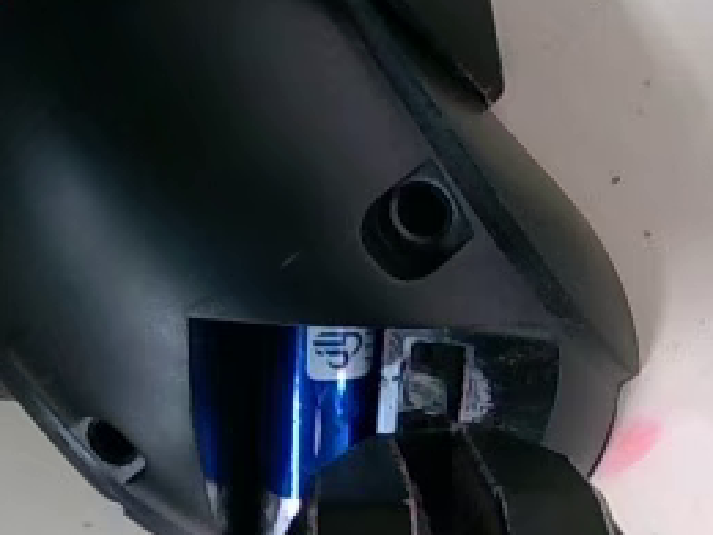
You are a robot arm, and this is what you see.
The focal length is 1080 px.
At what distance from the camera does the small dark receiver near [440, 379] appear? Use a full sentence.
In this image, the depth of the small dark receiver near [440, 379] is roughly 11.4 centimetres.
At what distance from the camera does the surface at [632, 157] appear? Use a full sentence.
In this image, the depth of the surface at [632, 157] is roughly 12.6 centimetres.
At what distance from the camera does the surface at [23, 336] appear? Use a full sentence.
In this image, the depth of the surface at [23, 336] is roughly 11.5 centimetres.
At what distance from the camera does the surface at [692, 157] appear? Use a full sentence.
In this image, the depth of the surface at [692, 157] is roughly 12.5 centimetres.
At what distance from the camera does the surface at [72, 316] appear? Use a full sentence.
In this image, the depth of the surface at [72, 316] is roughly 11.1 centimetres.
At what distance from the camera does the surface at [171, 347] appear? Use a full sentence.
In this image, the depth of the surface at [171, 347] is roughly 10.9 centimetres.
